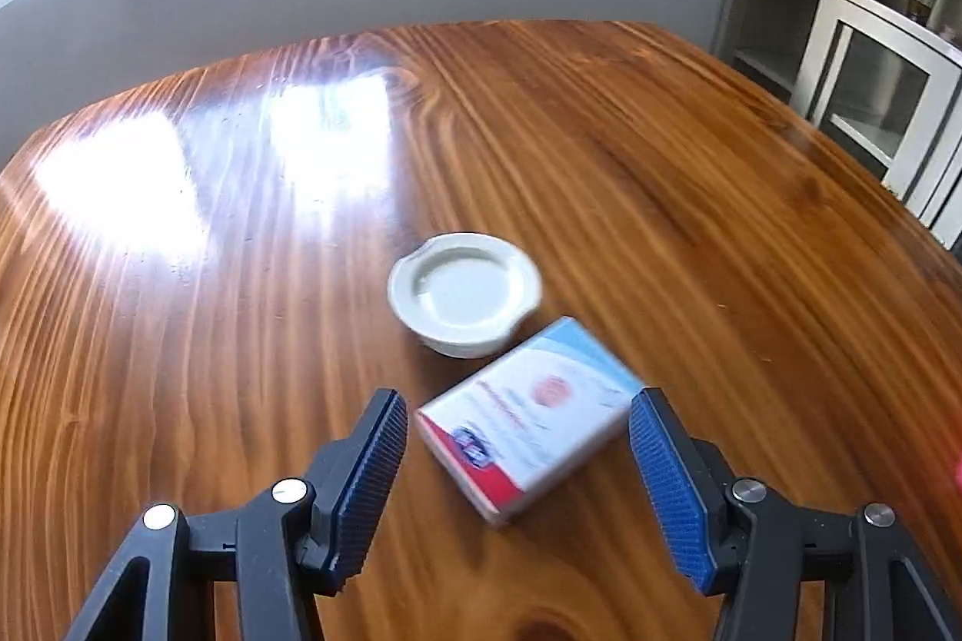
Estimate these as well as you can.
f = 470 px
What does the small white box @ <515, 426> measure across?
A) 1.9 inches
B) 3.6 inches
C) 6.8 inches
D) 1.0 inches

A

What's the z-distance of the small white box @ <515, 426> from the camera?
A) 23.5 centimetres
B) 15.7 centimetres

B

